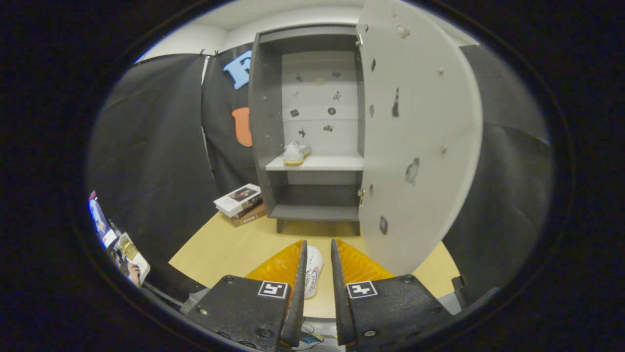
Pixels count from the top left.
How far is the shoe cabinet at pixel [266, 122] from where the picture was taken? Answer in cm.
Roughly 52.9 cm from the viewpoint.
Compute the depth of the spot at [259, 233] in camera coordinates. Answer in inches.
24.8 in, roughly.
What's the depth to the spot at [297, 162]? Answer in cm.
It's 51.2 cm away.
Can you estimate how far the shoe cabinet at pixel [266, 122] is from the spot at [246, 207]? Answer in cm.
Close to 45.6 cm.
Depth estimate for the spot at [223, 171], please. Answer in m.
Roughly 0.992 m from the viewpoint.
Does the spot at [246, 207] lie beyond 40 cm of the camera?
Yes.
